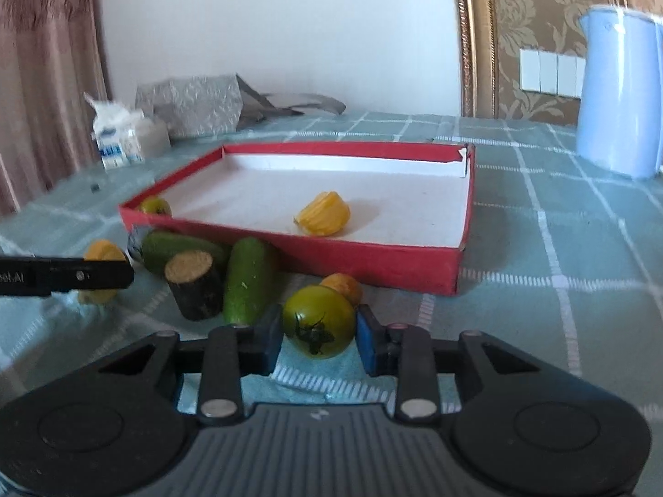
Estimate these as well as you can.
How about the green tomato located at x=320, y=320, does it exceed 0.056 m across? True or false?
False.
